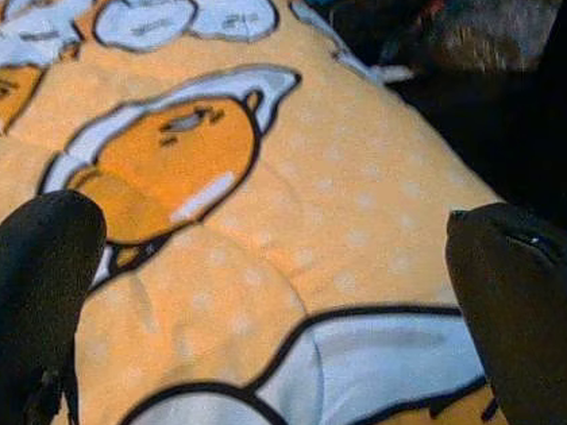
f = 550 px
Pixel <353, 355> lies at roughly 26.8 centimeters from the camera.
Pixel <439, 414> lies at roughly 26.9 centimeters from the camera.
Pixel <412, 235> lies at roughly 30.2 centimeters from the camera.
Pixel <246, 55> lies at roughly 44.4 centimeters from the camera.
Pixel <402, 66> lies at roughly 104.9 centimeters from the camera.
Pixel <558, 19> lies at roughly 77.8 centimeters from the camera.
